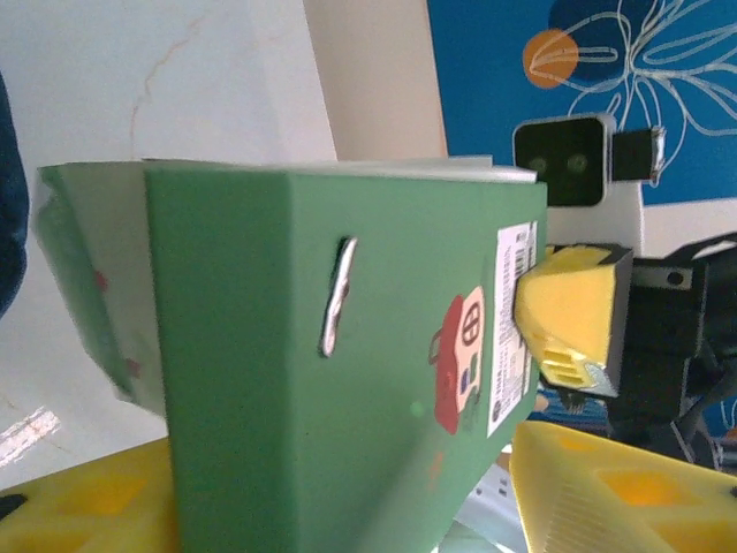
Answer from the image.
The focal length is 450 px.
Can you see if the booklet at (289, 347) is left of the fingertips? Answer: Yes.
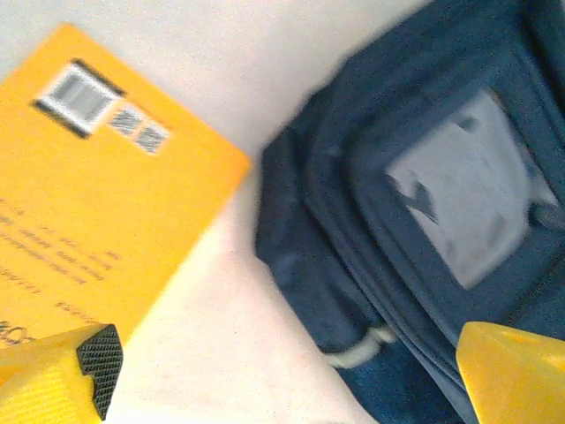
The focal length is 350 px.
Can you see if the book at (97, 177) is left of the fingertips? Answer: Yes.
